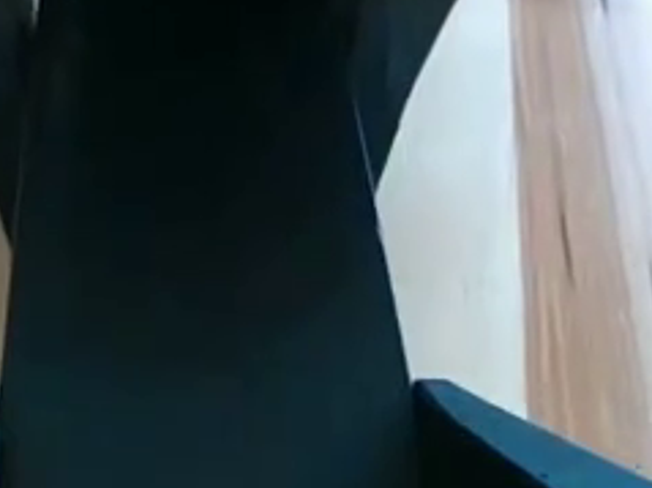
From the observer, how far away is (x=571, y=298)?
19.5 cm

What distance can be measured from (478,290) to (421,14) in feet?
0.22

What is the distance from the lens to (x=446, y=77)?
226 mm

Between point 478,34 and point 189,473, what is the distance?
17.5cm

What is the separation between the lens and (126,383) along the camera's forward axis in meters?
0.09

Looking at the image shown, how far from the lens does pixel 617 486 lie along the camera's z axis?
0.08 metres

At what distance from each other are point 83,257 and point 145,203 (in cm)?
1.2

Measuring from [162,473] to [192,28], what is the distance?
0.07 meters

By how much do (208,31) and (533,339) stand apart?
0.10 meters

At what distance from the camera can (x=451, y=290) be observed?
0.623 ft

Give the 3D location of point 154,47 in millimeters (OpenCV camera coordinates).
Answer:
(-25, -29, 128)

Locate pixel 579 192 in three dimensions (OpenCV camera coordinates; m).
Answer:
(0.055, -0.011, 0.213)

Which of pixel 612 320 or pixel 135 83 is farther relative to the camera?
pixel 612 320

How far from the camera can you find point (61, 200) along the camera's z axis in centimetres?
10.9

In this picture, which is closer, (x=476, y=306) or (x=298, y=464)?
(x=298, y=464)

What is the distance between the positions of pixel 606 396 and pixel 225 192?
103 millimetres

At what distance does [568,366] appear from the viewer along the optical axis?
0.608 ft

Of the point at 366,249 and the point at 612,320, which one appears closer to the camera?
the point at 366,249

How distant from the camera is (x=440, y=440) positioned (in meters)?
0.10

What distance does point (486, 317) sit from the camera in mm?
188

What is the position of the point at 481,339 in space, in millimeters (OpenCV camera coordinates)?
(30, 19, 185)
